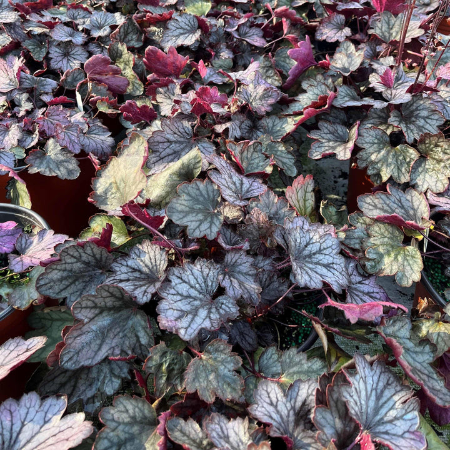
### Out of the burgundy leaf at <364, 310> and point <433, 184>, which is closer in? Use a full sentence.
In the depth comparison of the burgundy leaf at <364, 310> and point <433, 184>, the closer one is the burgundy leaf at <364, 310>.

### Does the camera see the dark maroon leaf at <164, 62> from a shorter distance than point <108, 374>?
No

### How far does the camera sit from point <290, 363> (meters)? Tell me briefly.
The range from the camera to point <290, 363> is 0.682m.

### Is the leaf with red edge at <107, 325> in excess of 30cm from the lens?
Yes

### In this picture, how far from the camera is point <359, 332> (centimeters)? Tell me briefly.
The distance between the lens and point <359, 332> is 72.8cm.

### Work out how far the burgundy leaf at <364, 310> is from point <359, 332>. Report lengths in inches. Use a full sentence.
Taking depth into account, the burgundy leaf at <364, 310> and point <359, 332> are 3.5in apart.

